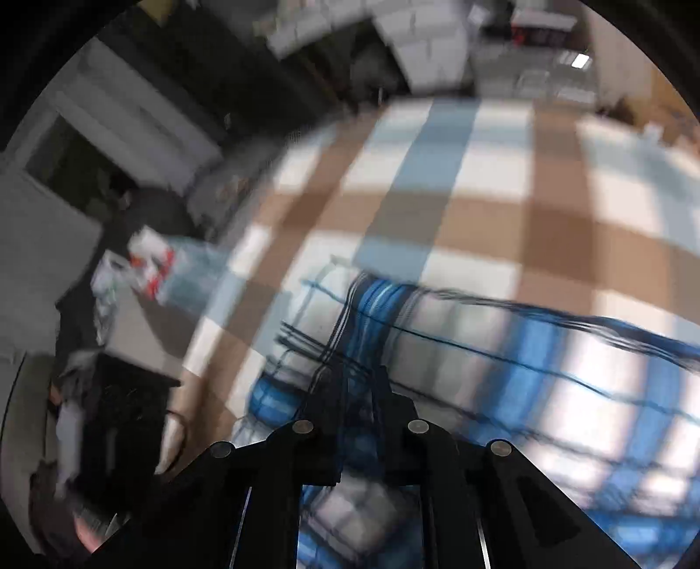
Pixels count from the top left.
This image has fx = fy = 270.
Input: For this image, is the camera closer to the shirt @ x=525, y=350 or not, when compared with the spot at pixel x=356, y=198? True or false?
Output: True.
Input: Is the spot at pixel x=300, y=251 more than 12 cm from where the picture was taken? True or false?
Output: True.
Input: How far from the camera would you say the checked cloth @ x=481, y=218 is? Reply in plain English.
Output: Along the camera's viewing axis, the checked cloth @ x=481, y=218 is 18.3 cm out.
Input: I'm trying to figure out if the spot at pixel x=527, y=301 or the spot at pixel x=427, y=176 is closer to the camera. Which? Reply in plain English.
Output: Out of the spot at pixel x=527, y=301 and the spot at pixel x=427, y=176, closest to the camera is the spot at pixel x=527, y=301.
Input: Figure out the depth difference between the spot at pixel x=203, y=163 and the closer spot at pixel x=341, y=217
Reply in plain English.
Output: The spot at pixel x=203, y=163 is farther from the camera than the spot at pixel x=341, y=217 by 190.7 cm.
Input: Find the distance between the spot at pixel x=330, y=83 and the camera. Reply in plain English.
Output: The range from the camera to the spot at pixel x=330, y=83 is 117.7 cm.
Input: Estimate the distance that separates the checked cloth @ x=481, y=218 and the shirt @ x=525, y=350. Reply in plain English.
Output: The vector from the checked cloth @ x=481, y=218 to the shirt @ x=525, y=350 has a length of 11.0 cm.
